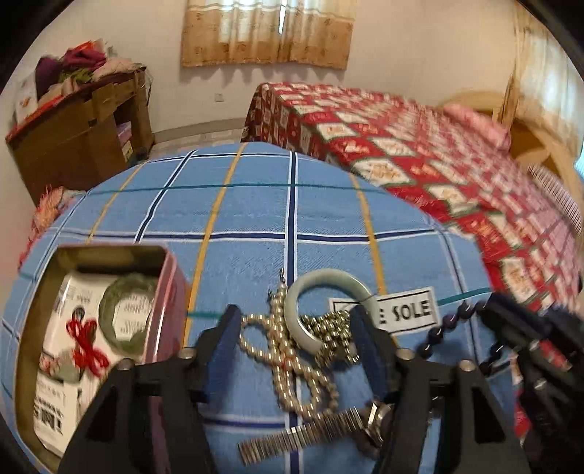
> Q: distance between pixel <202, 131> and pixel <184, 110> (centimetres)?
roughly 29.4 centimetres
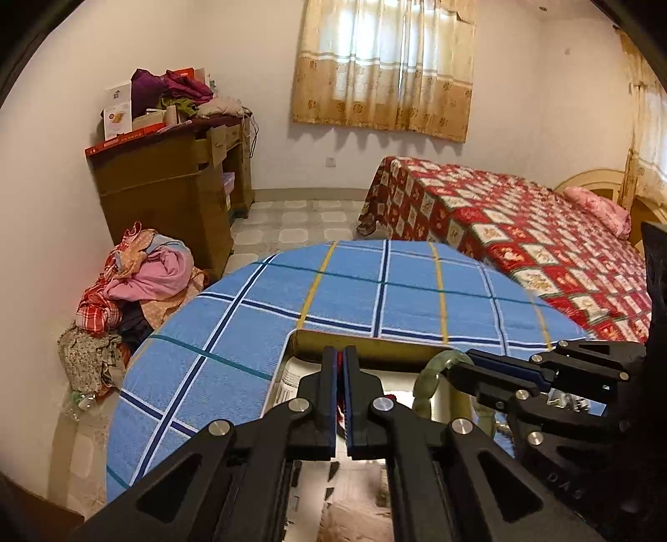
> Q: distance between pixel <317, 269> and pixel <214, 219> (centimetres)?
roughly 97.8 centimetres
